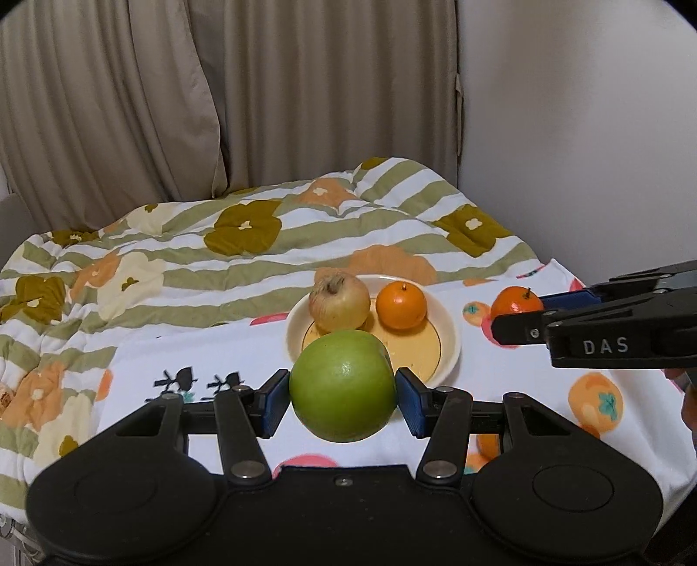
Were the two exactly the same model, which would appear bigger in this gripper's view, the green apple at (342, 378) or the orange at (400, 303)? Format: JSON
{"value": "the green apple"}
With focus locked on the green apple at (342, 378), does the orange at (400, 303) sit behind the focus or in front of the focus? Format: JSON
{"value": "behind the focus"}
